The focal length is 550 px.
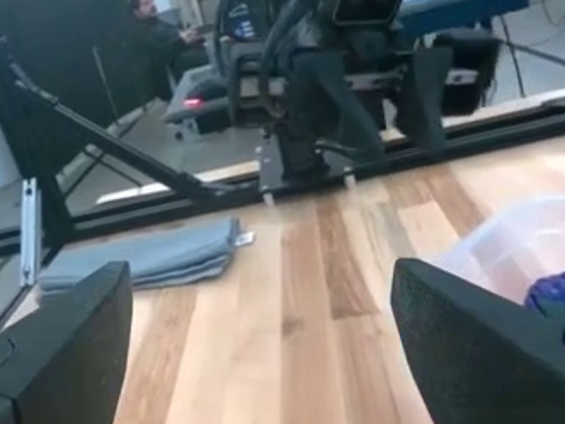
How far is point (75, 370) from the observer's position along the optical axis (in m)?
0.073

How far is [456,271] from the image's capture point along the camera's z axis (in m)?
0.376

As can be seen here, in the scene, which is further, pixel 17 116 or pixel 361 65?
pixel 17 116

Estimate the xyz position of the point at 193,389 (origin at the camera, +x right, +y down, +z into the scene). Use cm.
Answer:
(-7.2, 14.1, 44.1)

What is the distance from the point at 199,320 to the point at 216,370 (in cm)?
7.8

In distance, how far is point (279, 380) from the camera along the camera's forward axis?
43.1cm

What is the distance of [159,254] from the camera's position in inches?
24.99

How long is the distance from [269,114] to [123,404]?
0.847ft

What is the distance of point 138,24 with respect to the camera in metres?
4.405

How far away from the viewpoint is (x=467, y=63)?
0.392m

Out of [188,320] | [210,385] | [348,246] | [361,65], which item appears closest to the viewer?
[361,65]

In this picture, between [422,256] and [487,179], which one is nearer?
[422,256]

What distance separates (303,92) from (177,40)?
4.542m

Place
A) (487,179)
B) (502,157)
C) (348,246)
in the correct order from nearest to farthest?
(348,246), (487,179), (502,157)

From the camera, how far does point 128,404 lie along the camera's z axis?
0.438 metres

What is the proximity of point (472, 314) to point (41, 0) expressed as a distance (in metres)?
4.185

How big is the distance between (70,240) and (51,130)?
0.529ft

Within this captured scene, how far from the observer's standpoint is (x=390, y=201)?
0.665 metres

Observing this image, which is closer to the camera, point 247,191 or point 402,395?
point 402,395

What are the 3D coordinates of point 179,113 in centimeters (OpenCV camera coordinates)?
(-21.0, -20.1, 110.1)

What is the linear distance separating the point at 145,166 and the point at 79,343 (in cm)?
68.4

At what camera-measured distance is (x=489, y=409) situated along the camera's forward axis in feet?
0.266

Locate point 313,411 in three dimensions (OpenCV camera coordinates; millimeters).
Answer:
(20, 138, 396)
